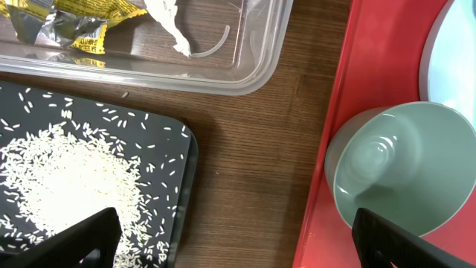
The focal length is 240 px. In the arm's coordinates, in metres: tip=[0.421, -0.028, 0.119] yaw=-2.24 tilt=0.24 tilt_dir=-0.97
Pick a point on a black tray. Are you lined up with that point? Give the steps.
Black tray: at (174, 141)
Where the gripper would land: (227, 139)
Offset right in the picture: about -0.047 m
Offset up in the picture: about -0.002 m
Picture right, in the arm's axes = (cos(yaw), sin(yaw)) = (cos(-2.24), sin(-2.24)) = (-0.620, -0.784)
Picture up, in the arm's axes = (-sin(yaw), cos(yaw)) = (0.784, -0.620)
Move = offset right * picture right + offset up * picture up = -0.047 * (-0.620, -0.784) + (-0.002) * (0.784, -0.620) = (0.028, 0.038) m
New position = tip + move = (0.421, -0.028) + (0.028, 0.038) = (0.449, 0.010) m
Distance to move = sqrt(0.028^2 + 0.038^2) = 0.047 m
Lined up (within 0.02 m)? 0.047 >= 0.02, so no
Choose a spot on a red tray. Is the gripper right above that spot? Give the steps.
Red tray: at (389, 24)
Where the gripper would land: (227, 139)
Offset right in the picture: about 0.139 m
Offset up in the picture: about 0.101 m
Picture right, in the arm's axes = (cos(yaw), sin(yaw)) = (cos(-2.24), sin(-2.24)) = (-0.620, -0.784)
Picture up, in the arm's axes = (-sin(yaw), cos(yaw)) = (0.784, -0.620)
Move = offset right * picture right + offset up * picture up = 0.139 * (-0.620, -0.784) + 0.101 * (0.784, -0.620) = (-0.007, -0.172) m
New position = tip + move = (0.421, -0.028) + (-0.007, -0.172) = (0.414, -0.200) m
Distance to move = sqrt((-0.007)^2 + (-0.172)^2) = 0.172 m
Lined up (within 0.02 m)? 0.172 >= 0.02, so no
